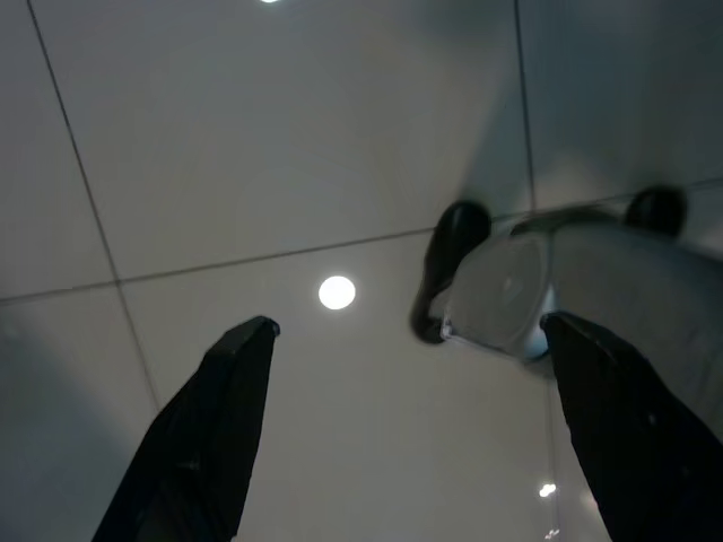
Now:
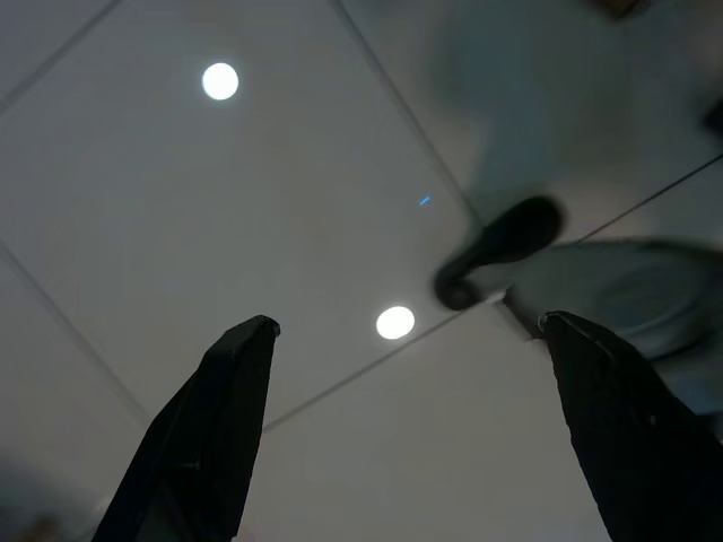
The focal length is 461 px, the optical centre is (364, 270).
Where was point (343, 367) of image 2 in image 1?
[386, 205]
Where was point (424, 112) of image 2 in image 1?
out of view
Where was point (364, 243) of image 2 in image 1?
[467, 87]
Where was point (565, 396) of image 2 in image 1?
on the gripper
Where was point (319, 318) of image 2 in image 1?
[385, 145]
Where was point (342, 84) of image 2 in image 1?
out of view
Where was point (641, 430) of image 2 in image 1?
on the gripper
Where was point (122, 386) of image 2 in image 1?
[145, 128]
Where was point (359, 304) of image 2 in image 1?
[432, 148]
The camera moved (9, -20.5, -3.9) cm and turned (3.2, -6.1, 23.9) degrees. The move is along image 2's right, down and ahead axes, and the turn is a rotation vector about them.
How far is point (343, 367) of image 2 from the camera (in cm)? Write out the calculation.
Match in image 1: (386, 205)
Lens distortion: small
Corrected for the turn = (386, 205) rotated by (-3.2, 6.1, -23.9) degrees = (411, 217)
Shift in y = 217 - 367 = -150 px
Pixels from centre = 217 - 270 = -53 px
Depth = (focal length × move down - pixels from centre × move ahead) / shift = (461 × (-20.5) - (-53) × (-3.9)) / (-150) = (-9450.5 - 206.7) / (-150) = -9657.2 / (-150) = 64.4 cm
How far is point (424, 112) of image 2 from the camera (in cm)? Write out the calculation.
Match in image 1: out of view, so can't triangulate
Depth ≈ 57.3 cm
